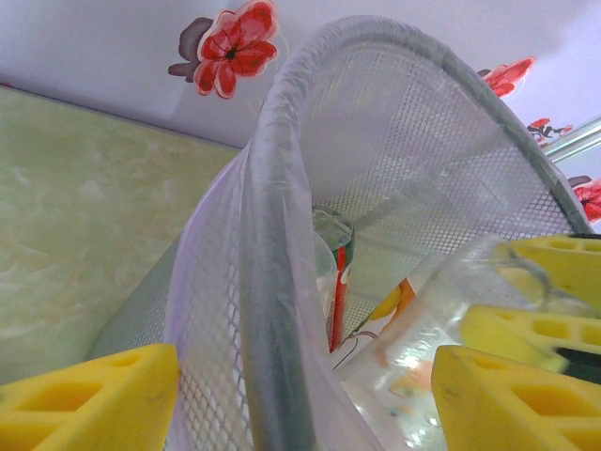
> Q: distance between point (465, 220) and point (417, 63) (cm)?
12.3 cm
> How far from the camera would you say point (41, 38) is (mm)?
299 mm
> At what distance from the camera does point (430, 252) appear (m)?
0.263 m
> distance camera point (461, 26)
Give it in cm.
37.8 cm
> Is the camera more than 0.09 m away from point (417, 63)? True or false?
true
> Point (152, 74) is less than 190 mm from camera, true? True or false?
false
